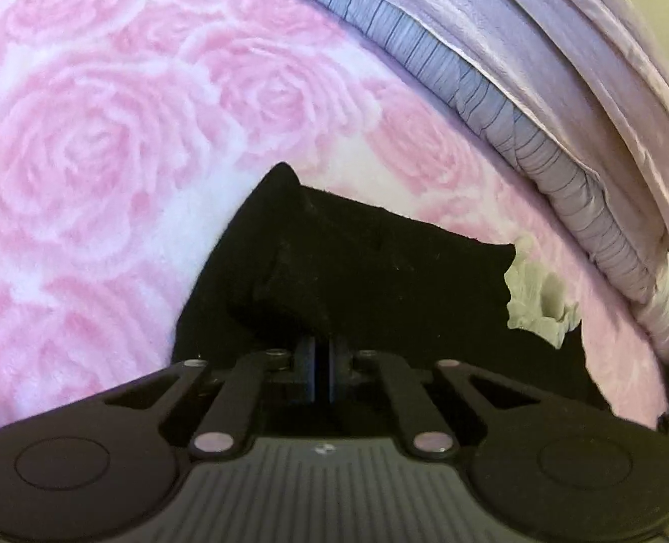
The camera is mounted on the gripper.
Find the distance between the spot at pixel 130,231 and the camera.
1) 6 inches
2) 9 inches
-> 1) 6 inches
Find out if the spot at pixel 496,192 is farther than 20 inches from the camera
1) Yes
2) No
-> 2) No
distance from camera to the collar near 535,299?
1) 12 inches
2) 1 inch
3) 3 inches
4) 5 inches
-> 1) 12 inches
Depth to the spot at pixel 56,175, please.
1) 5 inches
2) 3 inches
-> 1) 5 inches
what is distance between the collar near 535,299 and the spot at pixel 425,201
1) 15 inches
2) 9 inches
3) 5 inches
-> 3) 5 inches
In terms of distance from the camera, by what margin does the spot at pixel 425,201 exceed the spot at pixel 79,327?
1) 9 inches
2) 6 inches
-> 2) 6 inches
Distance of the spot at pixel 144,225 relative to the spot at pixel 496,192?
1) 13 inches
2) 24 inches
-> 1) 13 inches
